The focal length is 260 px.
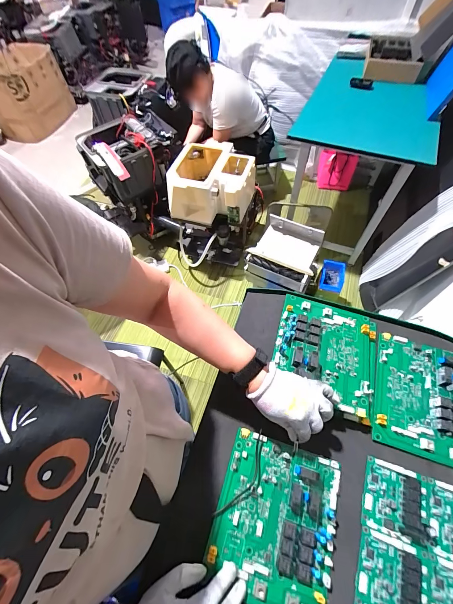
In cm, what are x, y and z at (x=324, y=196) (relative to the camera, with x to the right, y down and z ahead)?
(74.2, -80.2, 201.0)

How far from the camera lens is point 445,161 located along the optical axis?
1.20 m

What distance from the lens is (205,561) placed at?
0.37 meters

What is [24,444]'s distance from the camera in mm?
169

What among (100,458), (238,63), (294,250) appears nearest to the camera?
(100,458)

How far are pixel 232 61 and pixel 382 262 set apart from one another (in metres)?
1.72

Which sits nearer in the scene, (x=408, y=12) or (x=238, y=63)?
(x=408, y=12)

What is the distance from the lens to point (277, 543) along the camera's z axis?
0.39 meters

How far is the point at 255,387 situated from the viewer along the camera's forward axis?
15.57 inches

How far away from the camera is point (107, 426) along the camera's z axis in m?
0.22

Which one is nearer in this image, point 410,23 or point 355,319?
point 355,319

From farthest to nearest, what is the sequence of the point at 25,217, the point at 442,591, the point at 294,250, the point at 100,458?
the point at 294,250 > the point at 442,591 > the point at 100,458 > the point at 25,217

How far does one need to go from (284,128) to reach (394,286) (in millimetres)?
1457

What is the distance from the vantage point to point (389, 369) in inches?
19.61

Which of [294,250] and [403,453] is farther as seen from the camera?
[294,250]

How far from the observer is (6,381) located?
0.17 metres

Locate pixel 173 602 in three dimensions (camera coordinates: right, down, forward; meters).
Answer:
(-0.067, 0.376, 0.331)

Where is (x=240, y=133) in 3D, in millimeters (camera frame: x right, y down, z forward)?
(83, -973, 1526)

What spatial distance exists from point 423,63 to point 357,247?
0.88 meters

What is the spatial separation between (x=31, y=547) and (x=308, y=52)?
236.0 centimetres

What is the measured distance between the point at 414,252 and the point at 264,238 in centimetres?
67.1

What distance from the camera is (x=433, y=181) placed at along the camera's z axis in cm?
128.5

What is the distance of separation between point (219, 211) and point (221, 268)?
0.38 m
